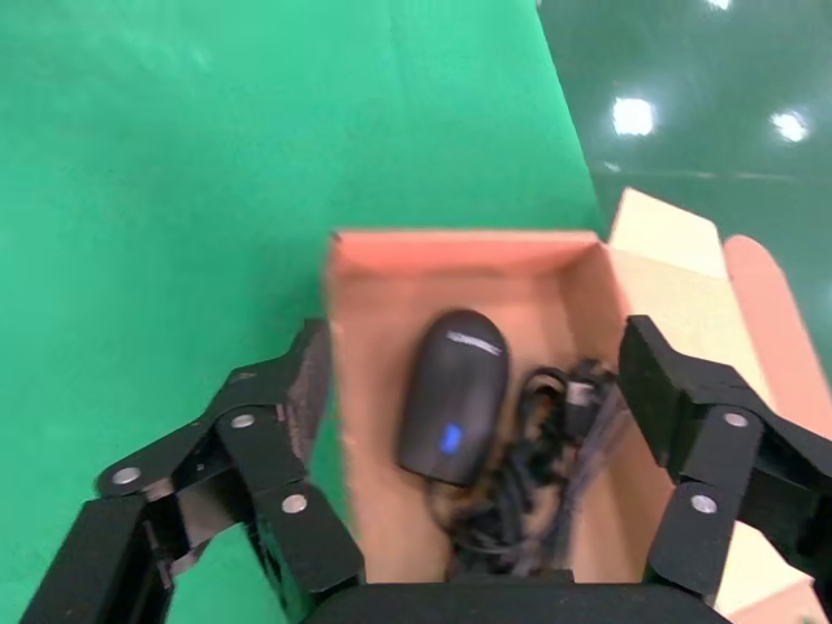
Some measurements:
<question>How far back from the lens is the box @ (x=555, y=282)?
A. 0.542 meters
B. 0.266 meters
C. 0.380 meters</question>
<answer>C</answer>
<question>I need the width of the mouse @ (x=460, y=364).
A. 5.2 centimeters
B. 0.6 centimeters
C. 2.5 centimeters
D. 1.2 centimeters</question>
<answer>A</answer>
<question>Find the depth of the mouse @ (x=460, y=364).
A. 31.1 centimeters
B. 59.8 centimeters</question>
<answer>A</answer>
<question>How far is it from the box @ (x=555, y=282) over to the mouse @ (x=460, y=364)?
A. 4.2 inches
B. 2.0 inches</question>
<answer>A</answer>
